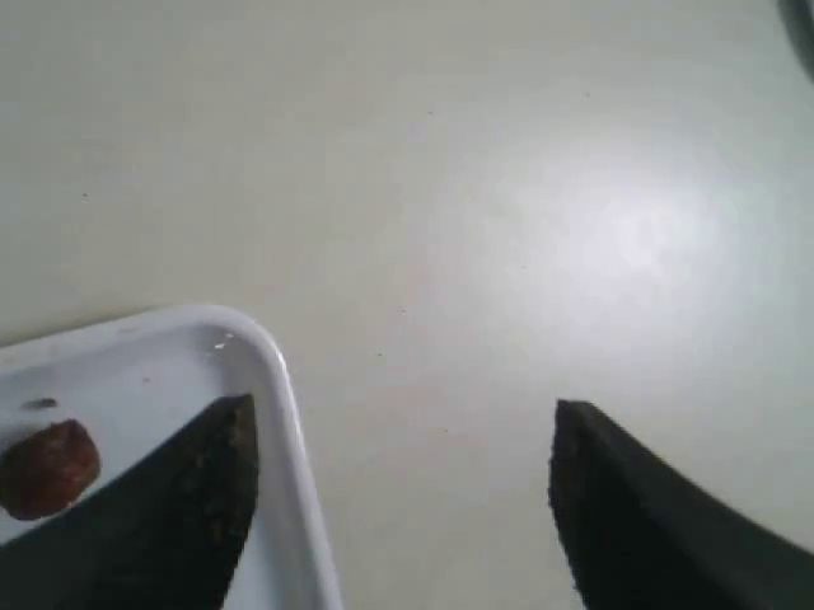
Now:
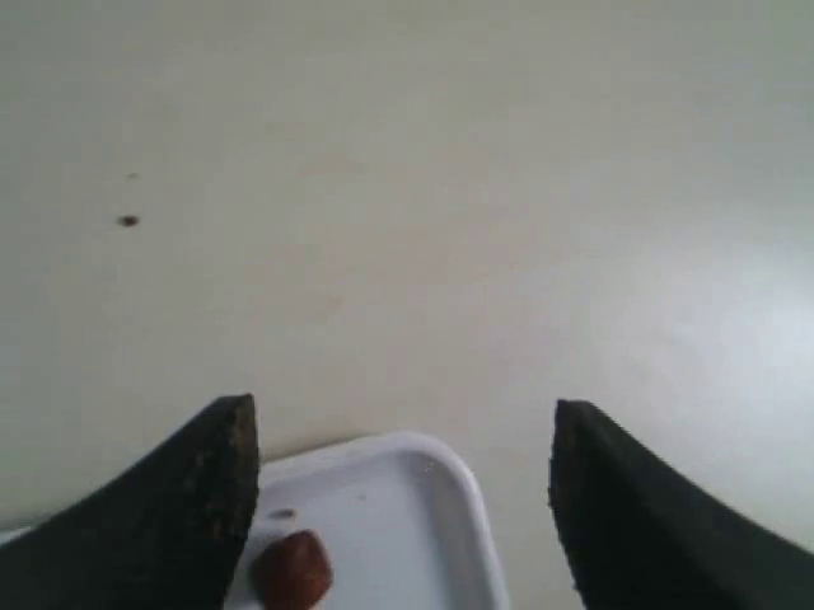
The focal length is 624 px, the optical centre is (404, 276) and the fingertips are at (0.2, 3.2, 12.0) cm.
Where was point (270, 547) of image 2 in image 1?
[18, 443]
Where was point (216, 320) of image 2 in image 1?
out of view
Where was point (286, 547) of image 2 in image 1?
[39, 441]
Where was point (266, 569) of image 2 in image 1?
[11, 470]
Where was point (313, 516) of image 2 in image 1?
[79, 404]
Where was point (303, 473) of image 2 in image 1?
[64, 356]
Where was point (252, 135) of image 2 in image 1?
out of view
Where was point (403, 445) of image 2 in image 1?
[194, 320]
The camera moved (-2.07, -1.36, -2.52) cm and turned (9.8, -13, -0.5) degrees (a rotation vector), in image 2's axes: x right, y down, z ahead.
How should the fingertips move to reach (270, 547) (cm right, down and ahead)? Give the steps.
Same point in image 1: (18, 443)
Lens distortion: small
Corrected for the turn = (18, 443) rotated by (-9.8, 13, 0.5) degrees = (175, 537)
Shift in x = 175 − 270 = -95 px
Pixels from centre = 175 − 404 = -229 px
Depth = (focal length × move right − pixels from centre × move ahead) / shift = (624 × (-2.07) − (-229) × (-2.52)) / (-95) = (-1291.68 − 577.08) / (-95) = -1868.76 / (-95) = 19.7 cm
Right of the camera ≈ -4.2 cm
Down from the camera ≈ 8.4 cm
From the fingertips = (right, down, depth) − fingertips = (-4.2, 8.4, 19.7) − (0.2, 3.2, 12.0) = (-4.4, 5.2, 7.7) cm
Would the fingertips close on that exact spot? no
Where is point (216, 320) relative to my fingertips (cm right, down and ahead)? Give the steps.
Same point in image 1: out of view, so can't triangulate
Estimated depth ≈ 22.0 cm
Right of the camera = (x − centre x) × depth / focal length = (216 − 404) × 22.0 / 624 = -6.6 cm
Down from the camera = (y − centre y) × depth / focal length = (320 − 276) × 22.0 / 624 = 1.6 cm
From the fingertips = (right, down, depth) − fingertips = (-6.6, 1.6, 22.0) − (0.2, 3.2, 12.0) = (-6.8, -1.6, 10.0) cm
Would the fingertips close on that exact spot? no
